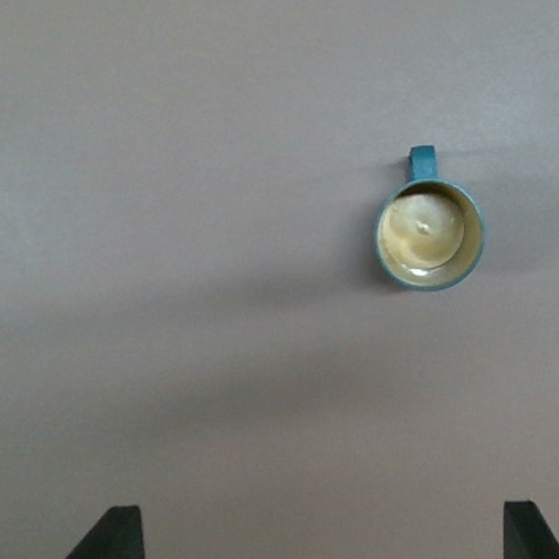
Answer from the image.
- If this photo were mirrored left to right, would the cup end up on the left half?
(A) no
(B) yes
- B
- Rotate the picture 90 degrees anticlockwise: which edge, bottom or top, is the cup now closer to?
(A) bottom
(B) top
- B
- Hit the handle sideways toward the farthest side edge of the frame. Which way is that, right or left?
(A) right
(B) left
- B
